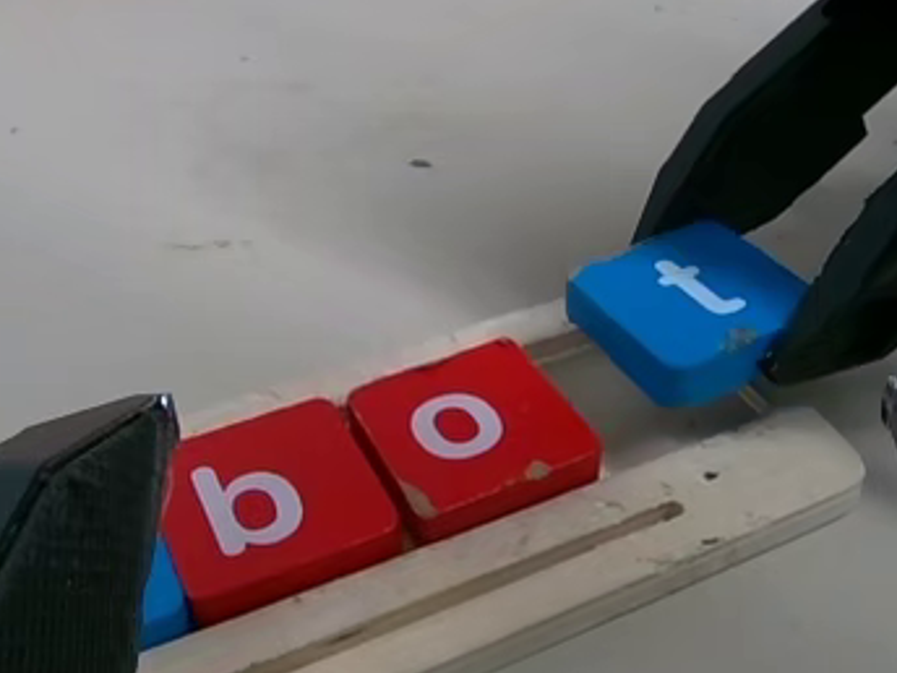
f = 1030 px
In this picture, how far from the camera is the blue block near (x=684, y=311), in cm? 16.5 cm.
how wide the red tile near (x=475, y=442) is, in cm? 3.3 cm.
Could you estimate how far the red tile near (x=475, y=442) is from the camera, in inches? 6.3 in.
